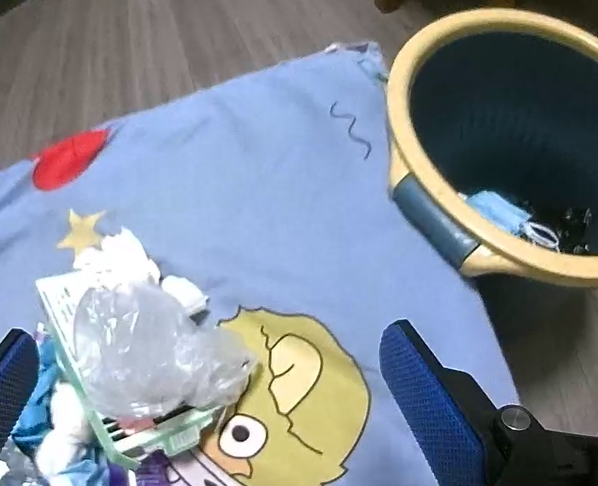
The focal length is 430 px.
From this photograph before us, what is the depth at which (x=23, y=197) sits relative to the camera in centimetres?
34.0

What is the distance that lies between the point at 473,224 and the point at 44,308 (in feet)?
0.867

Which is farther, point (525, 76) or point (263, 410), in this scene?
point (525, 76)

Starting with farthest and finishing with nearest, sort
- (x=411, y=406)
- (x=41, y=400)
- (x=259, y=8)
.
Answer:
(x=259, y=8) → (x=41, y=400) → (x=411, y=406)

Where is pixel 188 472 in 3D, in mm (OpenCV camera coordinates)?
(-59, 138, 226)

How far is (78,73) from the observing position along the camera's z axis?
2.747 feet

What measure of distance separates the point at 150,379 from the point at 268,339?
0.094m

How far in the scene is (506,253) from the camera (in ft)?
0.757

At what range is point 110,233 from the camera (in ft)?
1.019

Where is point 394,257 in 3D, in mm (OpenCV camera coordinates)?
(60, 10, 269)

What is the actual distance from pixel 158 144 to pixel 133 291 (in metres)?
0.202

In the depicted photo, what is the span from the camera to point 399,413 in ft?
0.745

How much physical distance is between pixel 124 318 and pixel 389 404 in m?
0.151

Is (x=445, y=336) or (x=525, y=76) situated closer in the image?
(x=445, y=336)

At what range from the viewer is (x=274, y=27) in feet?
2.597

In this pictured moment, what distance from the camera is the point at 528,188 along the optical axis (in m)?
0.466

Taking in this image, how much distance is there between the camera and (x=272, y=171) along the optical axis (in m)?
0.316

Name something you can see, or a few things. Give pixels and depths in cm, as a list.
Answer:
- bin (542,141): 41.3 cm
